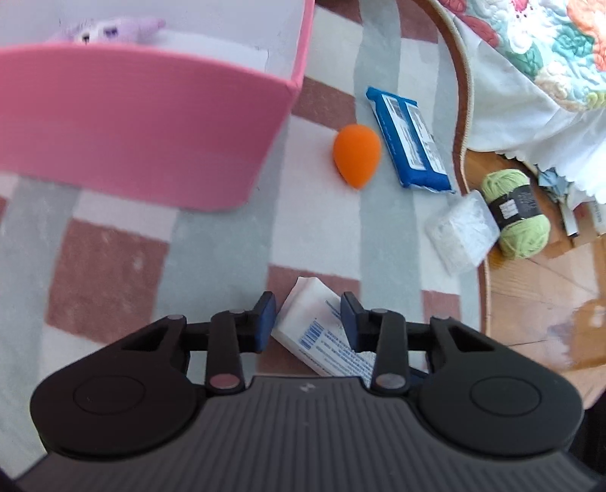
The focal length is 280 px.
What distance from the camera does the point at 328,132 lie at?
244 mm

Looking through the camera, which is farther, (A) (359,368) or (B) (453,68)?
(B) (453,68)

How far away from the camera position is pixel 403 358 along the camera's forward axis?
0.068 metres

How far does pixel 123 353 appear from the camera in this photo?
0.061 meters

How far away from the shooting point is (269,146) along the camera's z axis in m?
0.114

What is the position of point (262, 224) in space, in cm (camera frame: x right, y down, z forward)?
(-2.8, -0.6, 18.5)

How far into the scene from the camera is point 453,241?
228 millimetres

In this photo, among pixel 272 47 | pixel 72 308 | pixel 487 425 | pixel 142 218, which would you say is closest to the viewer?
pixel 487 425

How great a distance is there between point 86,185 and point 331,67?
0.907 ft

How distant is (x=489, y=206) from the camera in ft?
1.019

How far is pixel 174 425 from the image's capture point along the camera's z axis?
4.4cm

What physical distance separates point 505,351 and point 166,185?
0.166 meters

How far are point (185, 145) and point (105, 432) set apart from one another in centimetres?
11.1

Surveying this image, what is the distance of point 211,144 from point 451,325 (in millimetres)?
117

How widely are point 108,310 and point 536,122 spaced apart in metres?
0.520

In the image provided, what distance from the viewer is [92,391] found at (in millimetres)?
44

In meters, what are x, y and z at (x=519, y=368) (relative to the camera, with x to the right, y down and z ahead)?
(0.056, 0.035, 0.051)

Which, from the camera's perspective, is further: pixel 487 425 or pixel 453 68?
pixel 453 68

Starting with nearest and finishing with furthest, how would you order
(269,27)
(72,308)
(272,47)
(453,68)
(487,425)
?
(487,425) → (72,308) → (269,27) → (272,47) → (453,68)

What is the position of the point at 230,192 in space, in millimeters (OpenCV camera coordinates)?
(-40, -22, 148)

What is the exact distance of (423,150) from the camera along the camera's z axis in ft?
0.863

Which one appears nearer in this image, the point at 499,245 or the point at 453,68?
the point at 453,68

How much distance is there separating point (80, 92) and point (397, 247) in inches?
9.24
